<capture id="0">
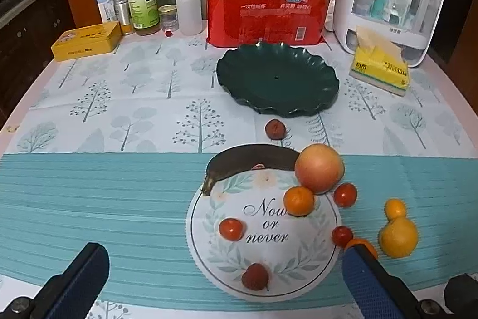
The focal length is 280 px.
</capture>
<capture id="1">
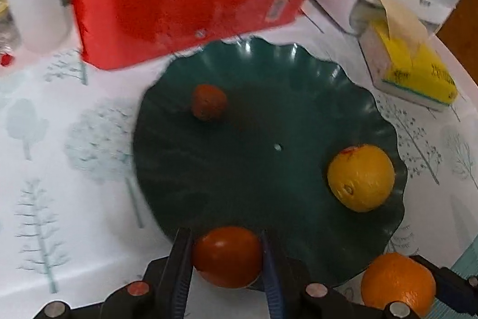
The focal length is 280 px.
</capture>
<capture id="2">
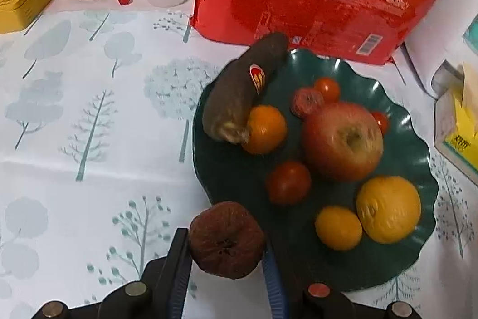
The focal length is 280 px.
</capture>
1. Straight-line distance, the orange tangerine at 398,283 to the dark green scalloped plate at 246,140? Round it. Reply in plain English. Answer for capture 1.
roughly 0.16 m
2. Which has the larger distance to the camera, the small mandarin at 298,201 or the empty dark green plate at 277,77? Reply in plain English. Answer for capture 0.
The empty dark green plate, I'd say.
